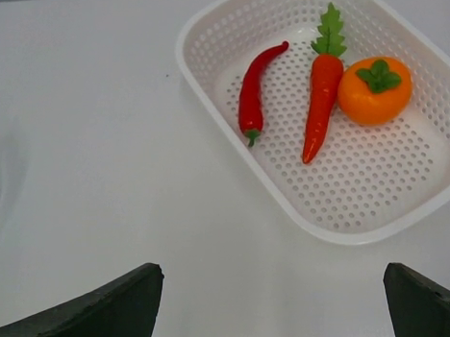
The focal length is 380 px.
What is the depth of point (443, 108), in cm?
42.5
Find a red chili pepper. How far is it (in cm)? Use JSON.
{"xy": [250, 114], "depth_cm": 45.7}
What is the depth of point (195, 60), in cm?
46.2
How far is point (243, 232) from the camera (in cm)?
43.4
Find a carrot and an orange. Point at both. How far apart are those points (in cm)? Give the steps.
Carrot: pixel (327, 66), depth ≈ 45.5 cm
Orange: pixel (368, 108), depth ≈ 42.6 cm
Offset across the image ≈ 7.3 cm
Depth offset = 45.5 − 42.6 = 2.9 cm
Total distance = √(offset across the image² + depth offset²) = √(7.3² + 2.9²) = 7.9 cm
